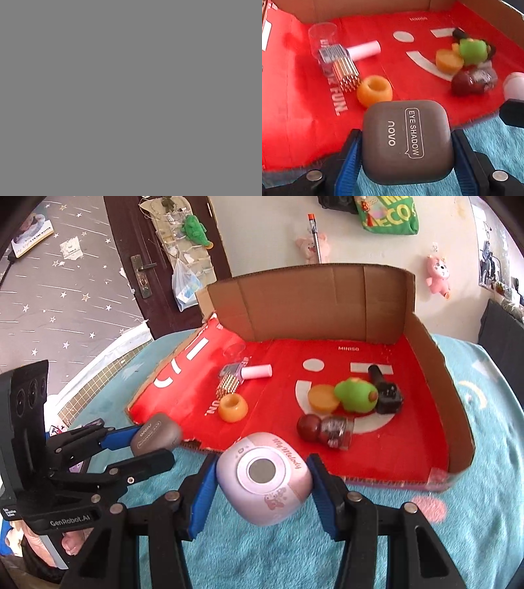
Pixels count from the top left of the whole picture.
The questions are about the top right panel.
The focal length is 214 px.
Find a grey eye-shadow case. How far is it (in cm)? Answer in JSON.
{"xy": [406, 141], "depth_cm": 10.5}
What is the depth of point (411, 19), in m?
0.371
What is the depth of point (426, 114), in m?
0.116
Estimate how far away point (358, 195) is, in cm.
14.8
